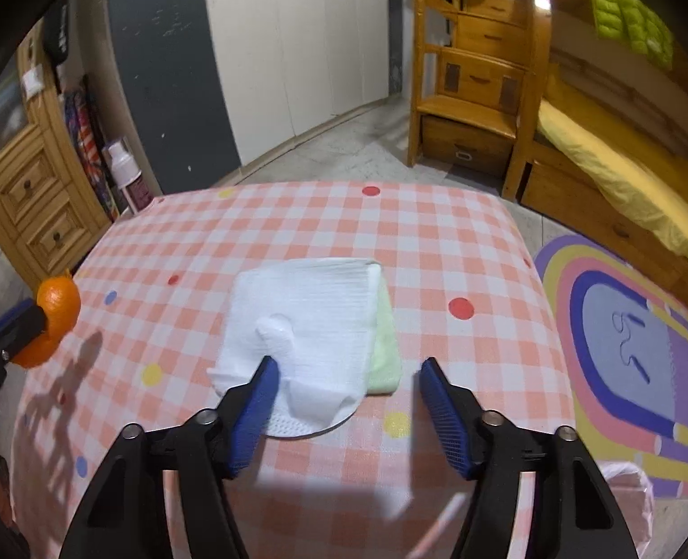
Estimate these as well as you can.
> Let me know how far beyond the point at 356,395 the folded white tissue seen at 309,313 sits along the viewing direction. (Unit: mm) Tell me briefly.
I'd say 25 millimeters.
> distance camera the pale green cloth seen at 384,347
(Unit: mm) Tell me briefly.
Somewhere near 128 millimeters.
> Less than 40 millimeters between the lens and the white round disc seen at 300,427? Reply YES or NO.
NO
> Which of the two, the point at 358,358 or the point at 206,342, is further from the camera? Tell me briefly.
The farther one is the point at 206,342.
